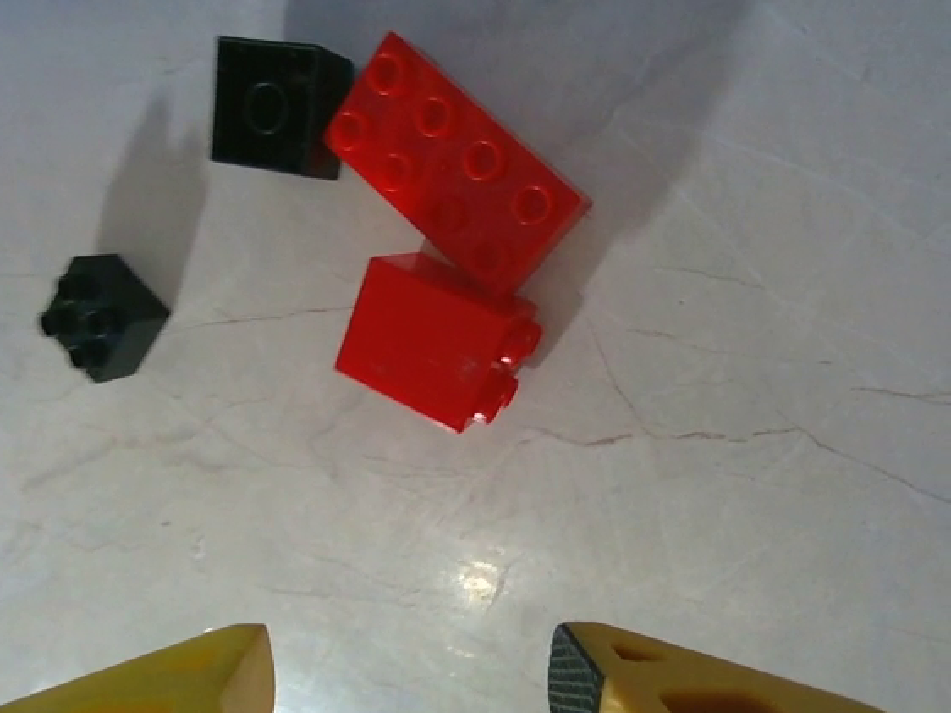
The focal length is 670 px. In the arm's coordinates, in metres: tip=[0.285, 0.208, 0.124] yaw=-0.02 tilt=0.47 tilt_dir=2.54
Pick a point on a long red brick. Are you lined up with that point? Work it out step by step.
Long red brick: pixel (456, 156)
Spot straight below the gripper: (560, 458)
Offset right in the picture ≈ -0.023 m
Offset up in the picture ≈ 0.081 m
Picture right, in the arm's axes = (cos(yaw), sin(yaw)) = (cos(-0.02), sin(-0.02)) = (1.000, -0.020)
Picture up, in the arm's axes = (-sin(yaw), cos(yaw)) = (0.020, 1.000)
Move = offset right × picture right + offset up × picture up = -0.023 × (1.000, -0.020) + 0.081 × (0.020, 1.000) = (-0.021, 0.081) m
Goal = tip + move = (0.285, 0.208) + (-0.021, 0.081) = (0.264, 0.289) m
Length of the move = √((-0.021)² + 0.081²) = 0.084 m
Lined up (within 0.02 m)? 0.084 ≥ 0.02, so no
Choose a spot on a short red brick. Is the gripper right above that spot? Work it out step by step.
Short red brick: pixel (435, 344)
Spot straight below the gripper: (560, 458)
Offset right in the picture ≈ -0.025 m
Offset up in the picture ≈ 0.036 m
Picture right, in the arm's axes = (cos(yaw), sin(yaw)) = (cos(-0.02), sin(-0.02)) = (1.000, -0.020)
Picture up, in the arm's axes = (-sin(yaw), cos(yaw)) = (0.020, 1.000)
Move = offset right × picture right + offset up × picture up = -0.025 × (1.000, -0.020) + 0.036 × (0.020, 1.000) = (-0.024, 0.036) m
Goal = tip + move = (0.285, 0.208) + (-0.024, 0.036) = (0.261, 0.244) m
Length of the move = √((-0.024)² + 0.036²) = 0.043 m
Lined up (within 0.02 m)? 0.043 ≥ 0.02, so no
